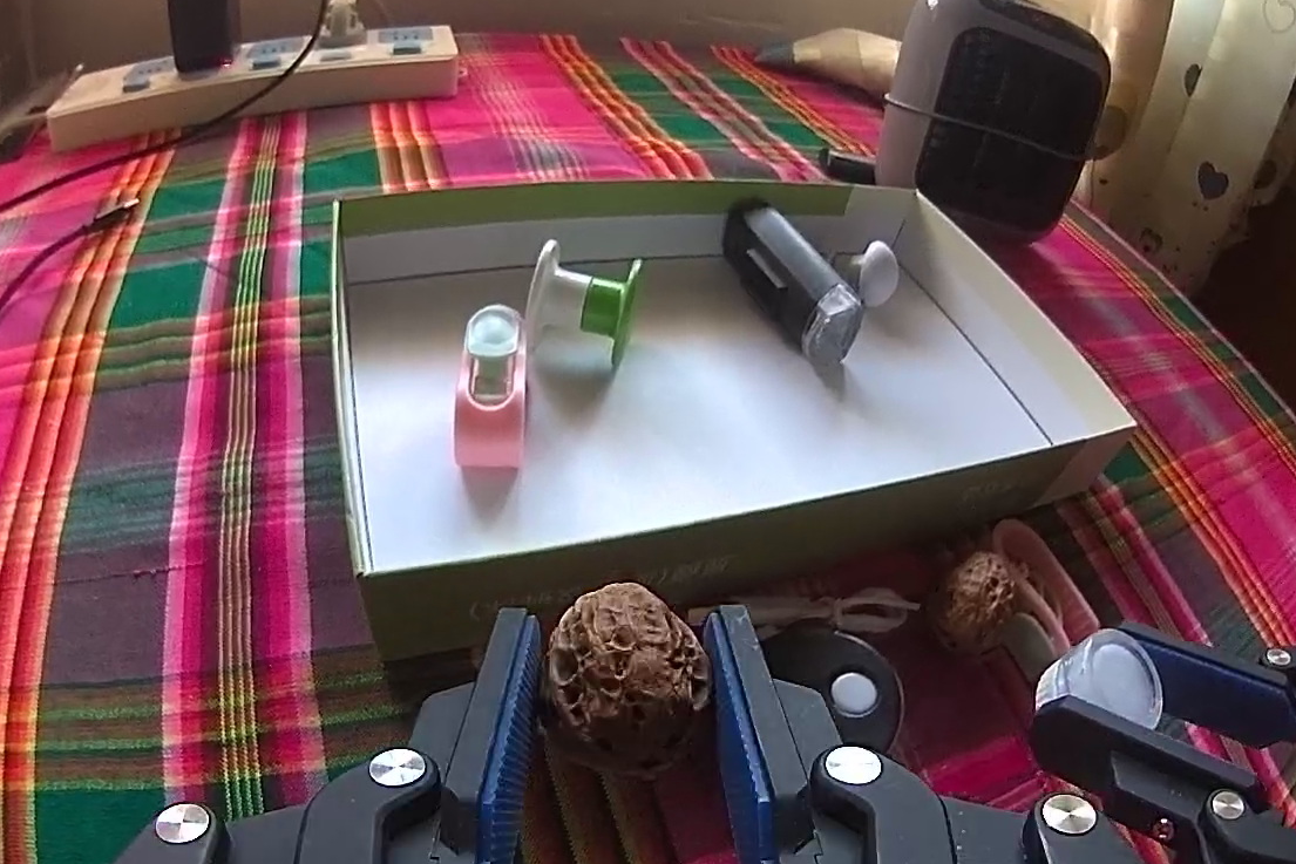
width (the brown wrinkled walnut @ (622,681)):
2.6 centimeters
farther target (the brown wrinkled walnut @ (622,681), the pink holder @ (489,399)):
the pink holder
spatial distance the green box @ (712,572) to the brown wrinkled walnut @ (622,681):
6.5 centimeters
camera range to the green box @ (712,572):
16.3 centimeters
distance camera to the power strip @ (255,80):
32.6 centimeters
